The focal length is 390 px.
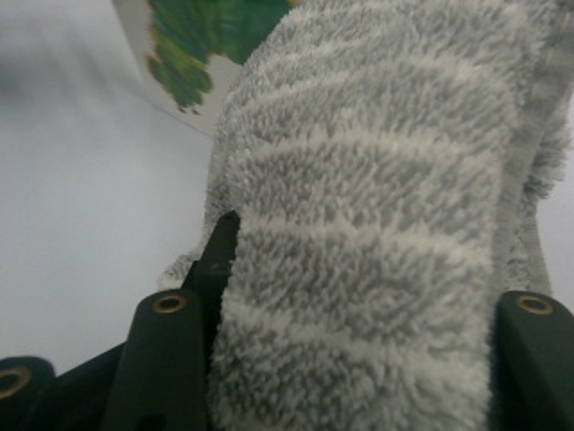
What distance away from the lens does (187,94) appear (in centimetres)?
23.3

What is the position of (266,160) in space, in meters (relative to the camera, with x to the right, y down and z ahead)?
(-0.004, -0.011, 0.081)

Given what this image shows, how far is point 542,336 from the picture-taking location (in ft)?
0.205

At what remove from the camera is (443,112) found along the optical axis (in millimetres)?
65

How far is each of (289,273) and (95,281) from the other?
0.172 meters

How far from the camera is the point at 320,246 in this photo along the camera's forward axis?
0.067m

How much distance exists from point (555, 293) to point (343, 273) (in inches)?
7.02

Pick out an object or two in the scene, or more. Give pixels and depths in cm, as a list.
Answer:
- grey striped cloth [379, 236]: 6.2 cm

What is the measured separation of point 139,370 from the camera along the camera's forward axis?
5.5 cm

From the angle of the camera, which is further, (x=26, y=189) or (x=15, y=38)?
(x=15, y=38)

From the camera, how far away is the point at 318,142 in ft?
0.237

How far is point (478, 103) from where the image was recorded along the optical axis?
6.4cm

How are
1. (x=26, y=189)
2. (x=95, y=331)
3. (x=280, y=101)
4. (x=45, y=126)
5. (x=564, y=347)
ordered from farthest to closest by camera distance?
(x=45, y=126) > (x=26, y=189) > (x=95, y=331) > (x=280, y=101) > (x=564, y=347)

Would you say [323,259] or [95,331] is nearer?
[323,259]

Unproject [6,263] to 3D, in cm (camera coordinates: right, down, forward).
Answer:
(-15.4, 2.6, 21.5)

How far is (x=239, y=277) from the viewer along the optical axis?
0.076m
